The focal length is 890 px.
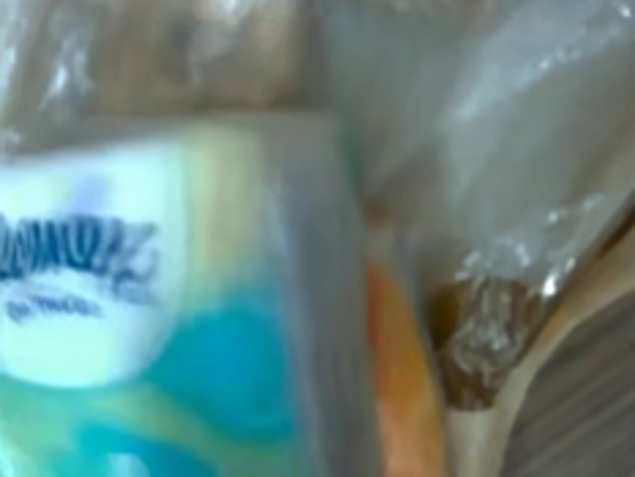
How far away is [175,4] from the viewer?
13.4cm

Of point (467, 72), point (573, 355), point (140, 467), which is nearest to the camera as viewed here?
point (140, 467)

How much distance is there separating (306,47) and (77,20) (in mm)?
37

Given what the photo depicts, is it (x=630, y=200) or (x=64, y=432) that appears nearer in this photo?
(x=64, y=432)

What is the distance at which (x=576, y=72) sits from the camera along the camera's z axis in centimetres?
13.4

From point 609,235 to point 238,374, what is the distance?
0.08m

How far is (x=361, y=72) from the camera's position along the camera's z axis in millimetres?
134

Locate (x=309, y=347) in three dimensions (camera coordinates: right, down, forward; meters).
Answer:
(-0.001, 0.011, 0.086)

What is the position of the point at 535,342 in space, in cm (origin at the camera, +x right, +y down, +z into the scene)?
(3.4, 1.6, 13.8)

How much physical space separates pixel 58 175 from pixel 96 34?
0.07 m

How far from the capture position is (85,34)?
141mm

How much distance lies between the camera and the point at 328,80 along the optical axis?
0.440 ft

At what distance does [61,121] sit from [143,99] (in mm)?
15

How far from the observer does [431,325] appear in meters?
0.14

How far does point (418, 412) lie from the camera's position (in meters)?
0.13

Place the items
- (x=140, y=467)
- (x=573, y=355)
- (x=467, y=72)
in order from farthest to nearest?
(x=573, y=355), (x=467, y=72), (x=140, y=467)

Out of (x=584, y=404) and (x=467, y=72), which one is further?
(x=584, y=404)

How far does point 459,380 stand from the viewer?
0.453 feet

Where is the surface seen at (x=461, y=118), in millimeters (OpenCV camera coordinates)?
(21, -17, 135)

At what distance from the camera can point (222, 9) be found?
13.3 centimetres

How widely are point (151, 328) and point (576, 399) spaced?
0.11 m

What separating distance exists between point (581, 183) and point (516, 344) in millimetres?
26
